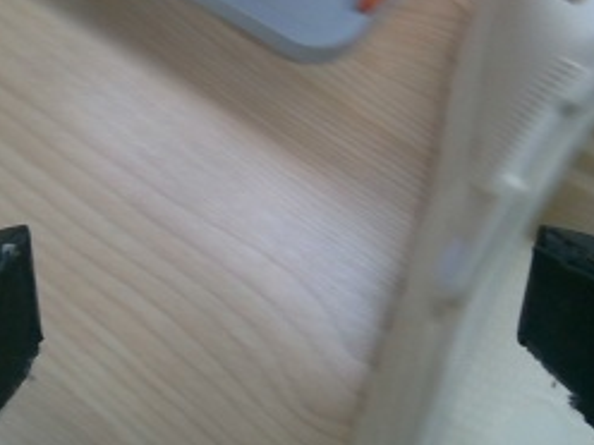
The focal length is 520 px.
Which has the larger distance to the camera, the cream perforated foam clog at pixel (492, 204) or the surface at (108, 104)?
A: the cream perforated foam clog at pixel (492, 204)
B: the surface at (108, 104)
B: the surface at (108, 104)
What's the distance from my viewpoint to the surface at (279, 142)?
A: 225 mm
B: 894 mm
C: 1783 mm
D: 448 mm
A: 225 mm
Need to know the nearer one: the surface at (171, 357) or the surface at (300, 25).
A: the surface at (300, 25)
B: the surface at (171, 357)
B: the surface at (171, 357)
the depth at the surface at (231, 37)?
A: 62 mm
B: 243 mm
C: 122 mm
B: 243 mm
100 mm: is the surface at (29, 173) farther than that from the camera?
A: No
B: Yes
B: Yes
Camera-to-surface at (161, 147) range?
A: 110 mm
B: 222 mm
B: 222 mm
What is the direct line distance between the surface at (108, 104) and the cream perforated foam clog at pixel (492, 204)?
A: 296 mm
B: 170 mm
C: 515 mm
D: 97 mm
B: 170 mm
